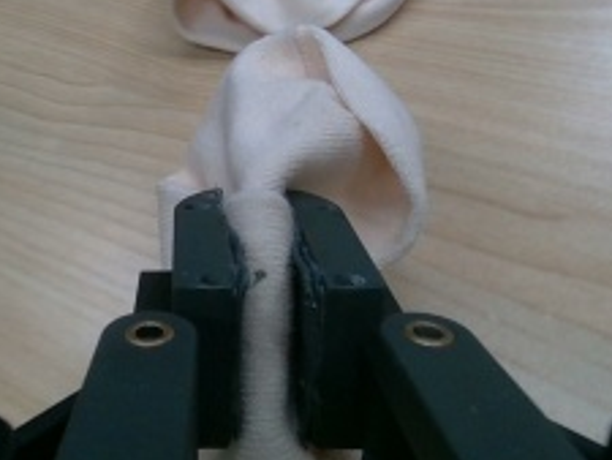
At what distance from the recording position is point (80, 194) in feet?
0.591

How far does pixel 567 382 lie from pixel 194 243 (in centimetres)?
9.8

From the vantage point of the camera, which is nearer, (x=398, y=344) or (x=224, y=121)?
(x=398, y=344)

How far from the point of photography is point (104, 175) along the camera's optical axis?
0.184 m

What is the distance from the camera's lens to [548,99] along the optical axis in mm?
188

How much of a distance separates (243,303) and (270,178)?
0.080 feet

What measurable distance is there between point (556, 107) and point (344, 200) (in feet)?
0.324

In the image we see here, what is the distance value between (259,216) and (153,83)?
136 mm

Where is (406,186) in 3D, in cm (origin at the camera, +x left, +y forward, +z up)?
(-1.7, 11.0, 0.8)

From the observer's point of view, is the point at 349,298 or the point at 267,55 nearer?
the point at 349,298

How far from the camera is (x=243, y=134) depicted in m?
0.106

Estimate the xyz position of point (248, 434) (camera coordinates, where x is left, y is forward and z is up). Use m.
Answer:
(0.008, 0.083, -0.028)

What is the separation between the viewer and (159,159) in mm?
186

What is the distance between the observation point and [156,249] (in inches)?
6.57

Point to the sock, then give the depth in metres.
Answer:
(311,115), 0.104 metres

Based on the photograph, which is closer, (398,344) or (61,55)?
(398,344)

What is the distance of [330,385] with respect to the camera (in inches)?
3.10

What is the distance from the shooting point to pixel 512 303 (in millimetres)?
153
